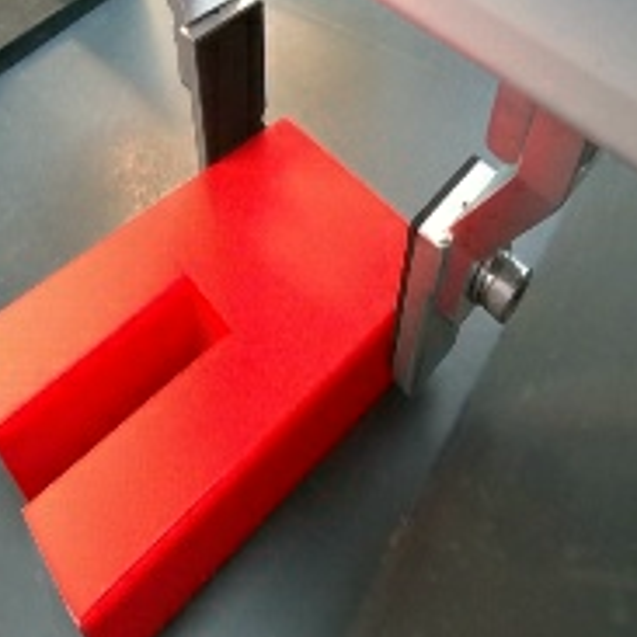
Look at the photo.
The surface at (248, 332) is at a depth of 13.1 centimetres.
Relative to the surface at (624, 506), the surface at (255, 8) is further back by 7.1 centimetres.
Comparing the surface at (304, 12) with the surface at (179, 137), the nearer to the camera is the surface at (179, 137).
